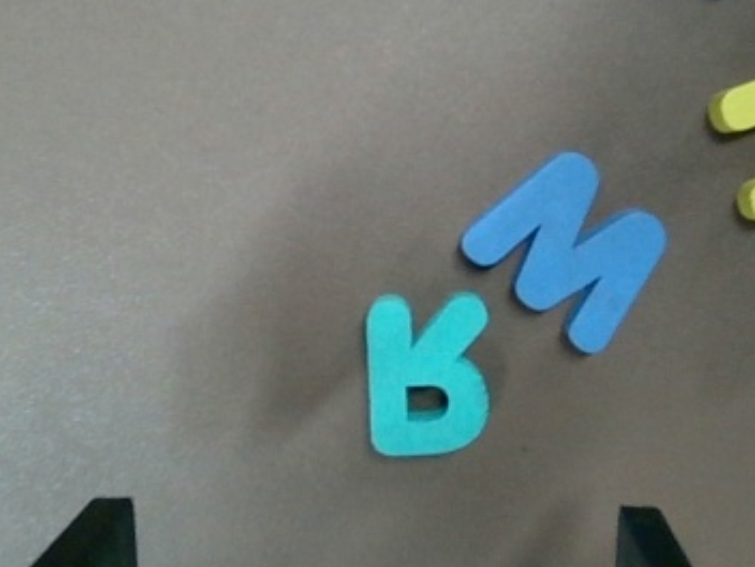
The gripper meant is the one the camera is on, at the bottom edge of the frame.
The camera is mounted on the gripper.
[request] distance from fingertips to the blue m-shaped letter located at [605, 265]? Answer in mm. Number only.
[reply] 74
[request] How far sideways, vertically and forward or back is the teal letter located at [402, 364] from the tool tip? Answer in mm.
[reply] right by 5, up by 33 and forward by 15
